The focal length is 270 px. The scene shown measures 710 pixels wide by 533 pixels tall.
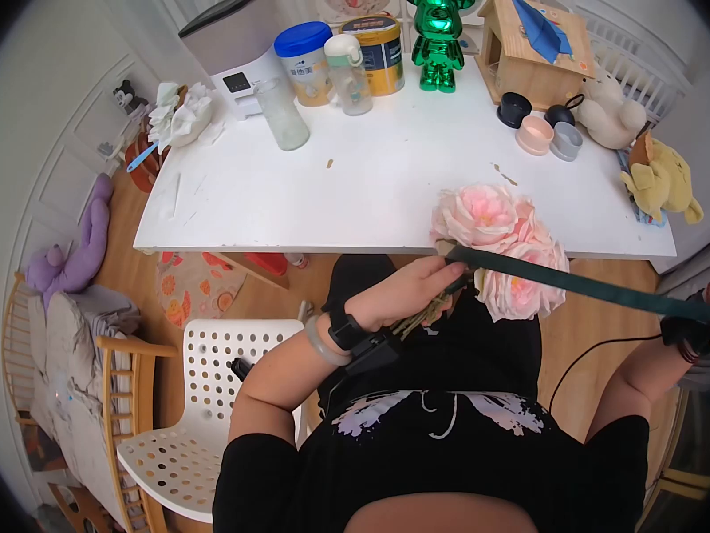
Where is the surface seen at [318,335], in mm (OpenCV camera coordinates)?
(-42, 80, 306)

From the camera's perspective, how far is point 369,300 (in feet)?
0.977

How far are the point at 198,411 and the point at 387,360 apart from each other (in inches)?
29.85

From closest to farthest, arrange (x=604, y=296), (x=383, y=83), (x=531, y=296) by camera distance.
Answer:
(x=604, y=296) < (x=531, y=296) < (x=383, y=83)

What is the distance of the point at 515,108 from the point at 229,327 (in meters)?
0.980

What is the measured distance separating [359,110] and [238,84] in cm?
29.1

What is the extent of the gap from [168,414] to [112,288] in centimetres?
111.4

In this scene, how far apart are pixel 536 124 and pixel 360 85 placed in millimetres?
387

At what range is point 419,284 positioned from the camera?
291 millimetres

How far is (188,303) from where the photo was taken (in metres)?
1.326

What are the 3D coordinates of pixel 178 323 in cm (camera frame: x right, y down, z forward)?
(-98.8, 32.3, 127.6)

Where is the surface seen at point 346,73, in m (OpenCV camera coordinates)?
(-0.020, -0.396, 0.460)

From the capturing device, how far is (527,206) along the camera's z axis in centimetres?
22.7

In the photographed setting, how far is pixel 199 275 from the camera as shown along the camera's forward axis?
1373 millimetres

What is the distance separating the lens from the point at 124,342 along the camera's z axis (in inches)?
37.01

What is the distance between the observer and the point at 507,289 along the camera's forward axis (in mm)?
208

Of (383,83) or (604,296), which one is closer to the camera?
(604,296)

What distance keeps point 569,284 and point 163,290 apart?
1845 mm

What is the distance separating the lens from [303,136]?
0.511 metres

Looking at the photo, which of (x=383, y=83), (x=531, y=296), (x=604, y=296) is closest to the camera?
(x=604, y=296)

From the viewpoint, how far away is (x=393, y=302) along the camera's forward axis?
0.294 meters
